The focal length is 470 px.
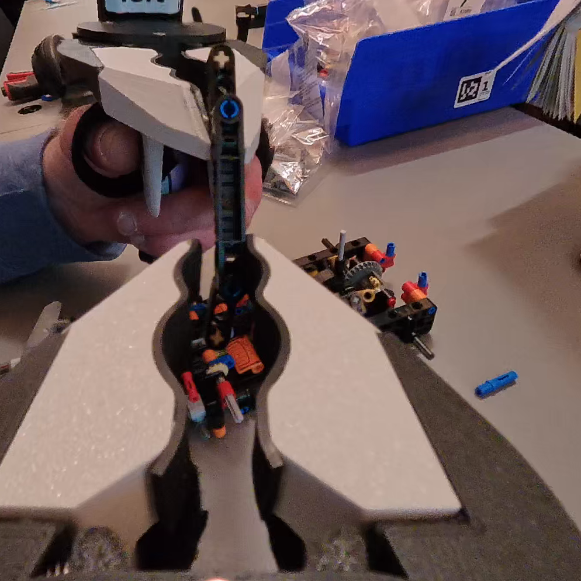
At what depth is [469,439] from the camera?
0.078 meters

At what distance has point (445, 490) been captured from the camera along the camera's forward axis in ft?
0.229

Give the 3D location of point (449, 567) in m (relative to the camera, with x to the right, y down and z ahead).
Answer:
(0.018, 0.034, 0.061)

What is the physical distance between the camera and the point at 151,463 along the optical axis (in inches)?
2.63

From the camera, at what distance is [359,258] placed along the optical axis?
333 millimetres

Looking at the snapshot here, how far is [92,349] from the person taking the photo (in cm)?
8.4

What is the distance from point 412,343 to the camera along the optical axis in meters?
0.291

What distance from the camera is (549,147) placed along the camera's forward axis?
468 millimetres

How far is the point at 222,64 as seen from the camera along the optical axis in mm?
128

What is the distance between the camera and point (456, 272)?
34.3 centimetres

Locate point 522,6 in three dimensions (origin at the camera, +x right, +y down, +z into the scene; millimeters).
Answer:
(197, -250, 450)
